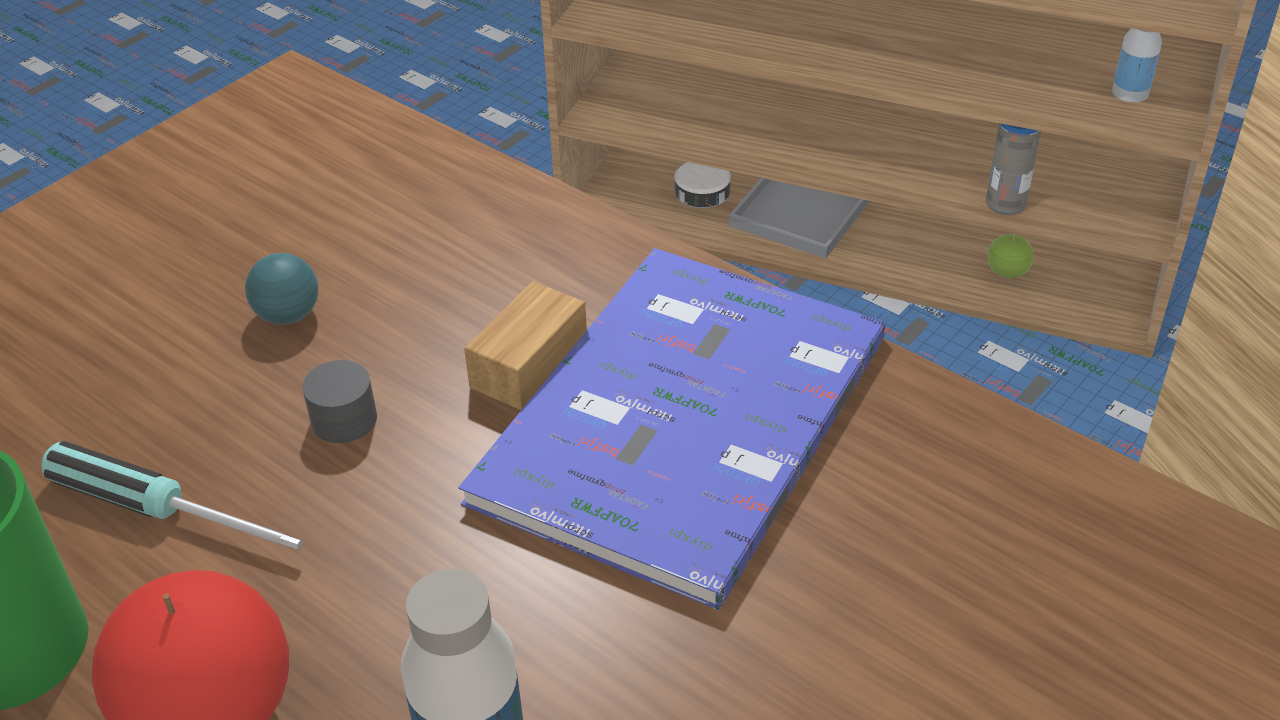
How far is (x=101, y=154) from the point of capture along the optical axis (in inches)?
94.79

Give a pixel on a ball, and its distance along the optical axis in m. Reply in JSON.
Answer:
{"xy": [281, 288], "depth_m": 0.812}

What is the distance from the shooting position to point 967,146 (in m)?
2.082

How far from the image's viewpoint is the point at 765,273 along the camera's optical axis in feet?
7.084

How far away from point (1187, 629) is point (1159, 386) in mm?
1374

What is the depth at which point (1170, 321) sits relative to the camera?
6.783 feet

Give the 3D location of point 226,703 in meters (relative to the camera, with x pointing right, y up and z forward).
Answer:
(-0.165, -0.137, 0.598)

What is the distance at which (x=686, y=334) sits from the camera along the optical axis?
2.650ft

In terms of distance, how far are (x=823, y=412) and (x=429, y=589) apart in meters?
0.278

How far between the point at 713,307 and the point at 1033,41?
1310mm

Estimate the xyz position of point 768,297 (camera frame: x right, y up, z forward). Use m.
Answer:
(0.071, 0.035, 0.828)

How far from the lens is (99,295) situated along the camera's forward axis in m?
0.861

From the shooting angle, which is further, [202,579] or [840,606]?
[840,606]

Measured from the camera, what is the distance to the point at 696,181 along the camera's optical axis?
224.4cm

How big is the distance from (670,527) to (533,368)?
0.124 meters

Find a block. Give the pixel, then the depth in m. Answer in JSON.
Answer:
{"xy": [524, 344], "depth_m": 0.779}

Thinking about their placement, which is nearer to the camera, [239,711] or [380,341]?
[239,711]

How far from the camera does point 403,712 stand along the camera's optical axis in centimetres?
65.3

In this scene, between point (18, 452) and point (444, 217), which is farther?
point (444, 217)
